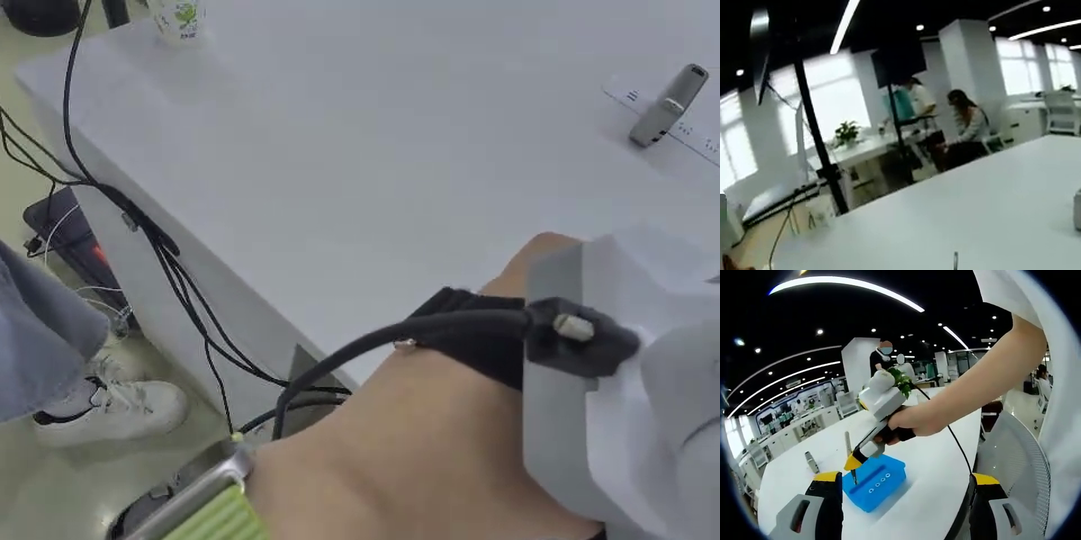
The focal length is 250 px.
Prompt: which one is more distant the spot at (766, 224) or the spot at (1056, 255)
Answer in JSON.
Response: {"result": "spot at (766, 224)"}

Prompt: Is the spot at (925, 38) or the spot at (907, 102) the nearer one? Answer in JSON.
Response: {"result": "spot at (907, 102)"}

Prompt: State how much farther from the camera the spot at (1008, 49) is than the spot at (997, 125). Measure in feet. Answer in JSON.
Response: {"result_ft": 8.8}

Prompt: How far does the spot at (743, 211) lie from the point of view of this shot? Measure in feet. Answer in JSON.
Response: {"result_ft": 11.7}

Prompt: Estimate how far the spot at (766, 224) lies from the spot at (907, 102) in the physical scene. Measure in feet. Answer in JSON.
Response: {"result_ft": 10.8}

